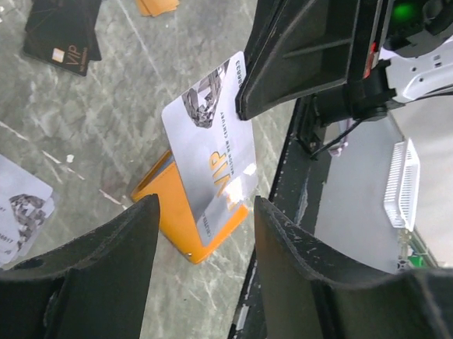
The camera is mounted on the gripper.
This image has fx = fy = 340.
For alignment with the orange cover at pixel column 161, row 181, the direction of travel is left.
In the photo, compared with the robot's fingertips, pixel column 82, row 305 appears lower.
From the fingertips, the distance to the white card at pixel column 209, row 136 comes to 3 cm.
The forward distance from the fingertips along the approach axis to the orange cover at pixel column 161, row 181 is 11 cm.
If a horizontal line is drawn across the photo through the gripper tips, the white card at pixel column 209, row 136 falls above it.
